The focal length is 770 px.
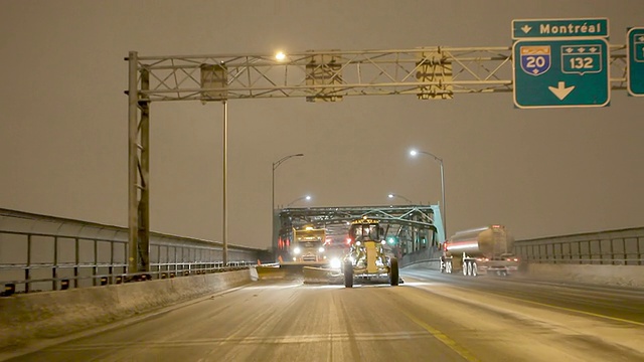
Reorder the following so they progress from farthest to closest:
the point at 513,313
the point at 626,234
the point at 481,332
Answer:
1. the point at 626,234
2. the point at 513,313
3. the point at 481,332

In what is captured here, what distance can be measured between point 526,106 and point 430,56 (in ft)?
12.3

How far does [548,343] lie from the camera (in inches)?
523

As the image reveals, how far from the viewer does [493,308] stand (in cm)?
2152

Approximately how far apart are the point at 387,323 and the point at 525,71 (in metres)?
12.1

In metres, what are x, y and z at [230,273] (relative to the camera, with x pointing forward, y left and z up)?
(42.59, 5.04, -5.09)

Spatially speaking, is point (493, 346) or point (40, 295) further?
point (40, 295)

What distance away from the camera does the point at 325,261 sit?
209ft

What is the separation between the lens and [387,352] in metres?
12.6

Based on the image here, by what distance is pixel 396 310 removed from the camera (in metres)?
21.5

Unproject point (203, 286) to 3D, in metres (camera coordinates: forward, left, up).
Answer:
(33.50, 5.14, -4.57)

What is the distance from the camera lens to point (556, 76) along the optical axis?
2570cm

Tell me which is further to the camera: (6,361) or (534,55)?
(534,55)

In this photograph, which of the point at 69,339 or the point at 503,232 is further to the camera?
the point at 503,232

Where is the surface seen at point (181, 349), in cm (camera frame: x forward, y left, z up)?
(1367, 249, -299)

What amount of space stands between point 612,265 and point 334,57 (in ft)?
62.4

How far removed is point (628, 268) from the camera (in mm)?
35094

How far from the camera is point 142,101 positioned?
26.9 metres

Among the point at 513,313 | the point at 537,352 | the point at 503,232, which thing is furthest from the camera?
the point at 503,232

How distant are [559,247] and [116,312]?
35082 mm

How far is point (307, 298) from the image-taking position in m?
28.7

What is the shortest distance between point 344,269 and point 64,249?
15738 mm

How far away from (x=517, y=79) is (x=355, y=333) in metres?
13.6
